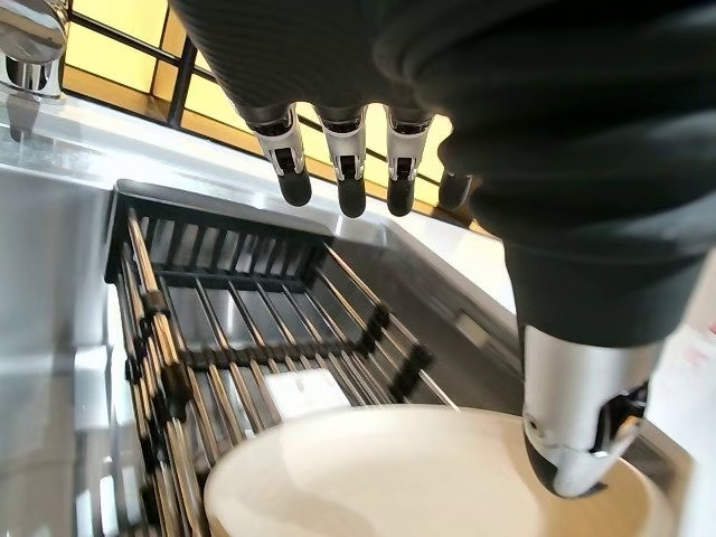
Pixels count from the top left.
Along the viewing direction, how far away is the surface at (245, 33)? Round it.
7 cm

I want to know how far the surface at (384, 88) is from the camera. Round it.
8 cm

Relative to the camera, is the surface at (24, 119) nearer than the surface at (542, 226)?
no

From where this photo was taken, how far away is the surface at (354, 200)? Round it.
19 cm

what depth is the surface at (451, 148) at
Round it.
6 cm

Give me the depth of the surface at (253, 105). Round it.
9 cm

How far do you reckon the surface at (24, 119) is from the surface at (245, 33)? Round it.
34 cm

